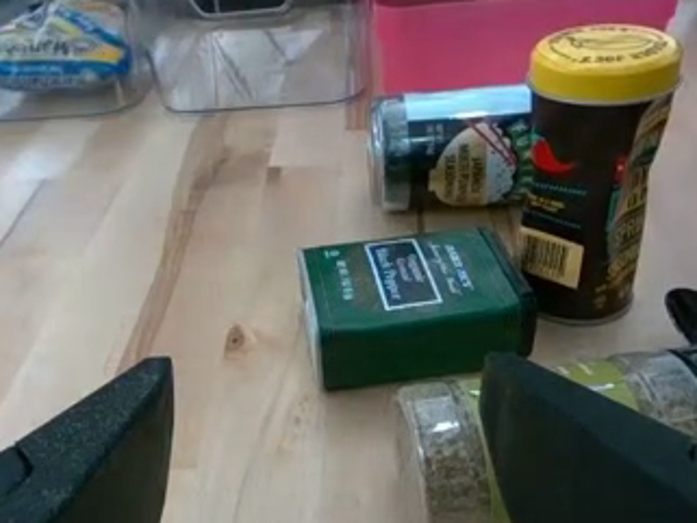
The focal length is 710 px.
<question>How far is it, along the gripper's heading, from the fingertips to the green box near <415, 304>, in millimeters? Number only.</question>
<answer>141</answer>
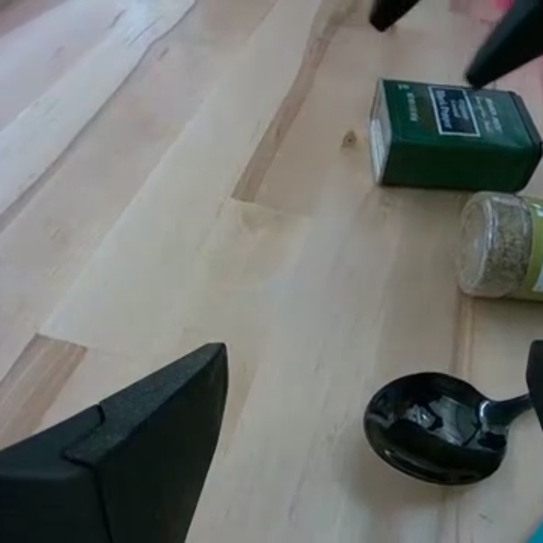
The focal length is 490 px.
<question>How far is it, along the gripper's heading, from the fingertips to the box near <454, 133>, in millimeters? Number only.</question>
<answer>157</answer>
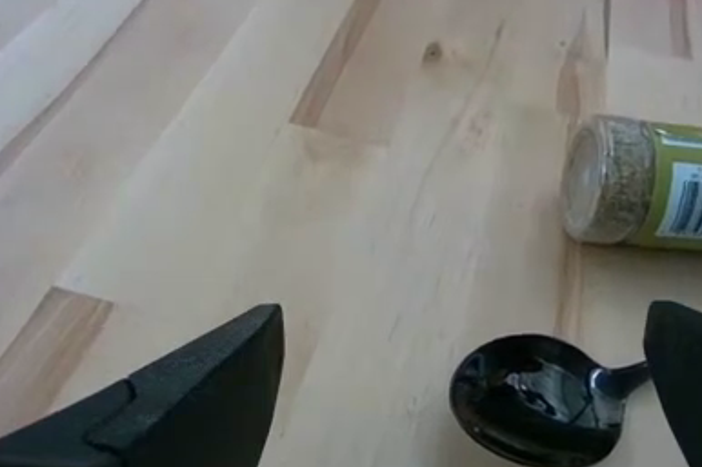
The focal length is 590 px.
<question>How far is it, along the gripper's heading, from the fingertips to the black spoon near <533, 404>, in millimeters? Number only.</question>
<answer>34</answer>
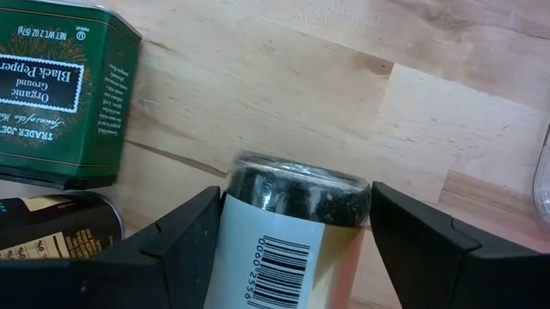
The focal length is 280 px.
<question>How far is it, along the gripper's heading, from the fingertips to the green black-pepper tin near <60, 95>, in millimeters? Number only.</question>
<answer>21</answer>
